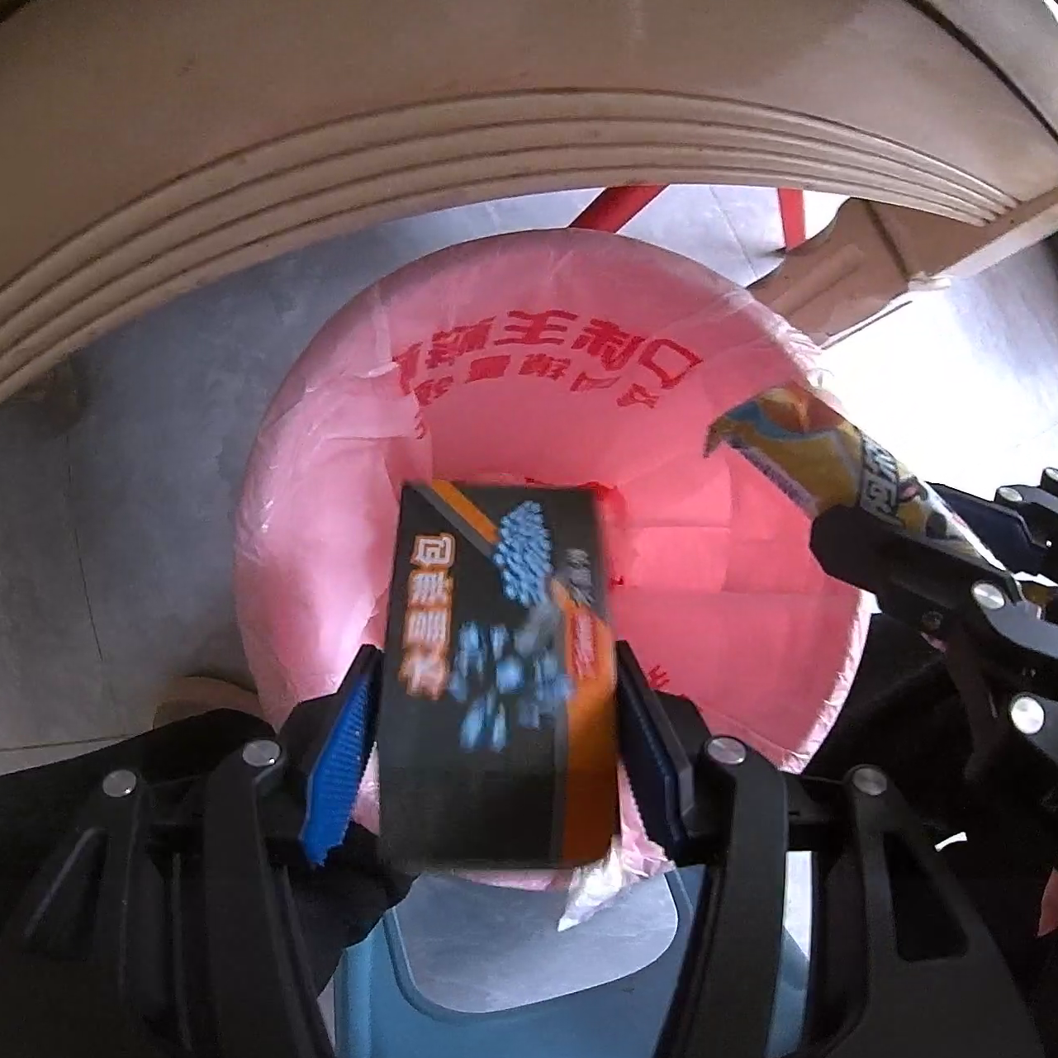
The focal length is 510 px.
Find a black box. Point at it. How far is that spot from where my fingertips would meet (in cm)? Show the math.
Where the fingertips would meet: at (497, 664), depth ≈ 13.1 cm
Black box: at (500, 672), depth ≈ 10.1 cm
Ahead = object depth - fingertip depth = 10.1 - 13.1 = -3.0 cm
Right of the fingertips ≈ 0.1 cm
Down from the fingertips ≈ -0.6 cm
Distance = sqrt(ahead^2 + right^2 + down^2) = sqrt((-3.0)^2 + 0.1^2 + (-0.6)^2) = 3.1 cm
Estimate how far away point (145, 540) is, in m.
0.40
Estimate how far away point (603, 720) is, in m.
0.10
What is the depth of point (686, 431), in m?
0.27
